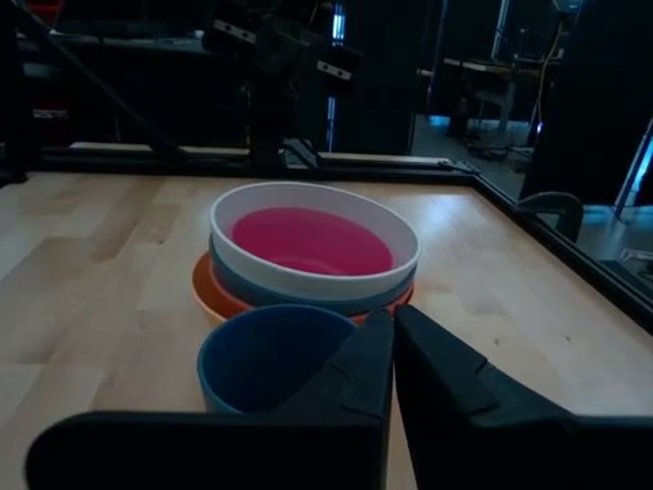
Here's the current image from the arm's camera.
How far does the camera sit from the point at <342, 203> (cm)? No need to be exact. It's roughly 37 centimetres from the lens.
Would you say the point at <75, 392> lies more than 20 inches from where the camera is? no
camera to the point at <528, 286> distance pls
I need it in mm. Roughly 464 millimetres from the viewpoint.
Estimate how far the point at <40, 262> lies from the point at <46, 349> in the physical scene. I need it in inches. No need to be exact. Estimated: 6 inches.
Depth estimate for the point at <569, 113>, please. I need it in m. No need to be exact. 3.06 metres, roughly.
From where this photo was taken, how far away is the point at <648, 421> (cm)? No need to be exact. That's 3 centimetres.
